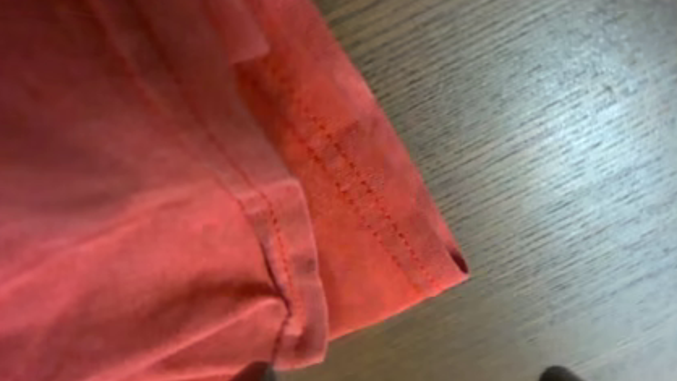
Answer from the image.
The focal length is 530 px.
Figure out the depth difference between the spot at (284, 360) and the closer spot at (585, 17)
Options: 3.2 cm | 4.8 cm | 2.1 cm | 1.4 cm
3.2 cm
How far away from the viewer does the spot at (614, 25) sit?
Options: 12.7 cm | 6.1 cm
12.7 cm
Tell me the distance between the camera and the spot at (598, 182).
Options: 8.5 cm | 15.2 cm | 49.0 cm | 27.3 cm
15.2 cm
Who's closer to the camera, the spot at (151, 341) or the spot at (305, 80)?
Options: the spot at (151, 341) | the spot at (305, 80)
the spot at (305, 80)
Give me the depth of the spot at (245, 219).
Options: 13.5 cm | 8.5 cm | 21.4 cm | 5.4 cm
13.5 cm
